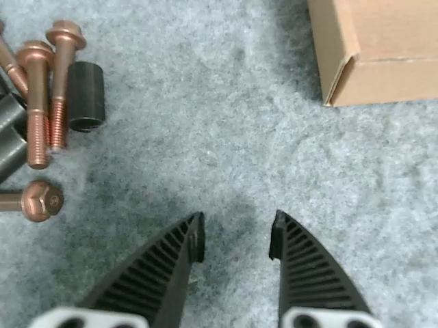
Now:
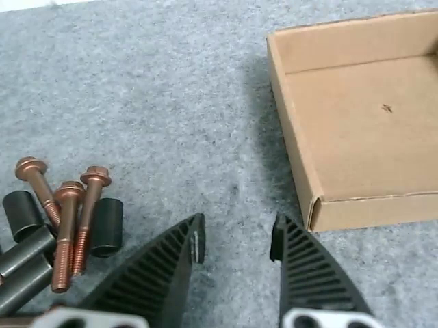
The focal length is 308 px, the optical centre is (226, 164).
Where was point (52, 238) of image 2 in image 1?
[21, 109]
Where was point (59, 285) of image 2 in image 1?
[37, 161]
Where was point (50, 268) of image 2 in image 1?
[24, 142]
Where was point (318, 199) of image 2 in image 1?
[352, 58]
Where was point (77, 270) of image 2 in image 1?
[57, 146]
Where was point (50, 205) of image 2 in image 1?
[14, 70]
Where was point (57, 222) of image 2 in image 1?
[25, 90]
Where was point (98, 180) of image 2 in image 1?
[69, 39]
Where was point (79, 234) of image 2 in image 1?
[53, 105]
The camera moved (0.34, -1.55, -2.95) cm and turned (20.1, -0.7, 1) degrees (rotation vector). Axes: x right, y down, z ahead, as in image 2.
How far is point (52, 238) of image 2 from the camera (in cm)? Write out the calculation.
Same point in image 1: (21, 109)
Lens distortion: small
With the camera's turn undone = (21, 109) rotated by (-20.1, 0.7, -1) degrees = (26, 222)
Shift in x = 26 − 52 = -26 px
Pixels from centre = 26 − 226 = -200 px
Depth = (focal length × move right − pixels from centre × move ahead) / shift = (308 × 0.34 − (-200) × (-2.95)) / (-26) = (104.72 − 590) / (-26) = -485.28 / (-26) = 18.7 cm
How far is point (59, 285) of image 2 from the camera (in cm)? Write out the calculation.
Same point in image 1: (37, 161)
Lens distortion: small
With the camera's turn undone = (37, 161) rotated by (-20.1, 0.7, -1) degrees = (31, 276)
Shift in x = 31 − 59 = -28 px
Pixels from centre = 31 − 226 = -195 px
Depth = (focal length × move right − pixels from centre × move ahead) / shift = (308 × 0.34 − (-195) × (-2.95)) / (-28) = (104.72 − 575.25) / (-28) = -470.53 / (-28) = 16.8 cm
